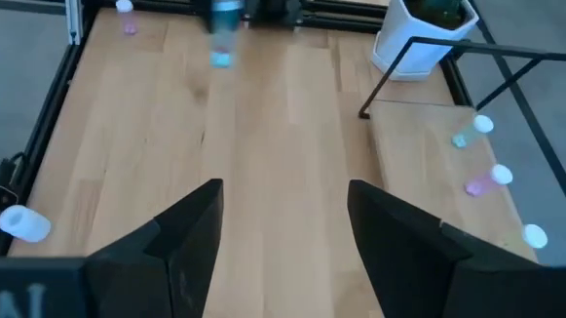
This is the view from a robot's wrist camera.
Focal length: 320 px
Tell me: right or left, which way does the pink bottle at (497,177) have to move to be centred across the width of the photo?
left
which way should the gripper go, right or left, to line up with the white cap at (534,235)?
right
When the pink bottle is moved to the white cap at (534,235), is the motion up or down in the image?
down
